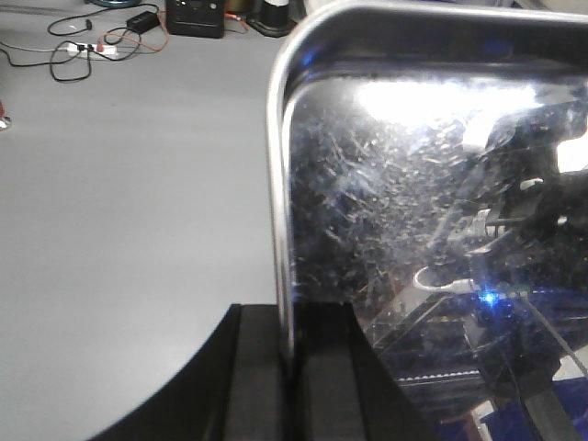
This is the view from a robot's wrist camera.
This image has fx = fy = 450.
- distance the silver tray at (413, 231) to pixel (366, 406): 99 mm.
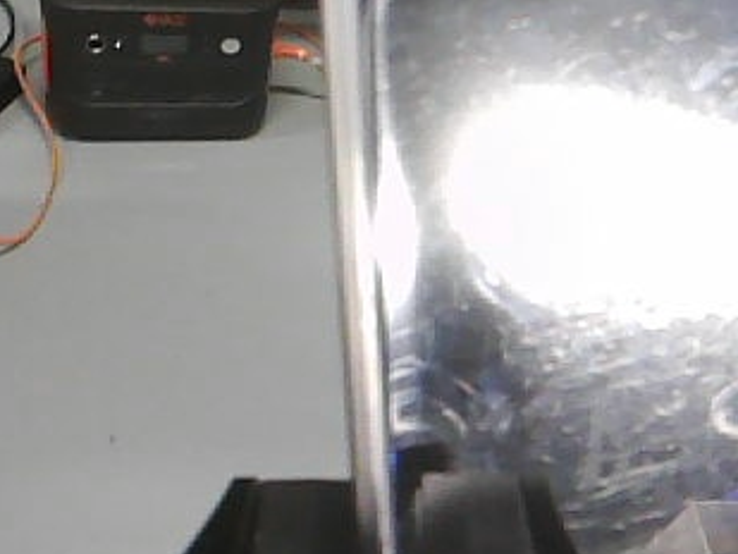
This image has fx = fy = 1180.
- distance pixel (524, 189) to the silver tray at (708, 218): 30 mm.
